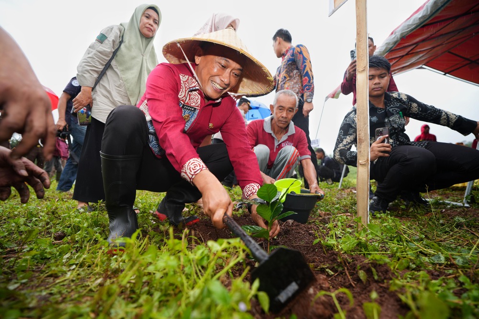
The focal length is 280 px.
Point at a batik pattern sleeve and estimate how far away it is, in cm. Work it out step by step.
Location: (173, 117)
Edges: (162, 64), (189, 181)
Apparent span = √((189 - 162)² + (181 - 64)²) = 120 px
Actual span ≈ 43.7 cm
Depth = focal length × actual span / apparent span = 280 × 43.7 / 120 = 102.0 cm
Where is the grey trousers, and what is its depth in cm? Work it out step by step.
Location: (280, 162)
Edges: (256, 157), (297, 165)
Apparent span = √((297 - 256)² + (165 - 157)²) = 42 px
Actual span ≈ 28.3 cm
Depth = focal length × actual span / apparent span = 280 × 28.3 / 42 = 188.7 cm
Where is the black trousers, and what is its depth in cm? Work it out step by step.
Location: (155, 167)
Edges: (105, 125), (221, 180)
Apparent span = √((221 - 105)² + (180 - 125)²) = 128 px
Actual span ≈ 55.4 cm
Depth = focal length × actual span / apparent span = 280 × 55.4 / 128 = 121.2 cm
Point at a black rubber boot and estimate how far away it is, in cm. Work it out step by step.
Location: (120, 194)
Edges: (119, 155), (121, 245)
Apparent span = √((121 - 119)² + (245 - 155)²) = 90 px
Actual span ≈ 33.9 cm
Depth = focal length × actual span / apparent span = 280 × 33.9 / 90 = 105.5 cm
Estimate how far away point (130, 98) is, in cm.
160.2
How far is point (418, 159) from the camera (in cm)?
153.0
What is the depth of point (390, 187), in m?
1.590
